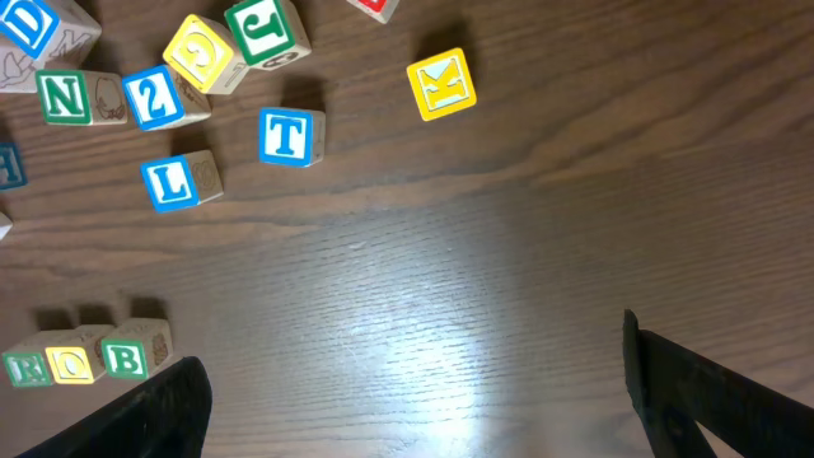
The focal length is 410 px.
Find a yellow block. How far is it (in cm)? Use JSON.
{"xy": [199, 52], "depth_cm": 22.2}
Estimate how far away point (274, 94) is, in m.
0.256
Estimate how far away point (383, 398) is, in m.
0.312
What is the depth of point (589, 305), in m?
0.279
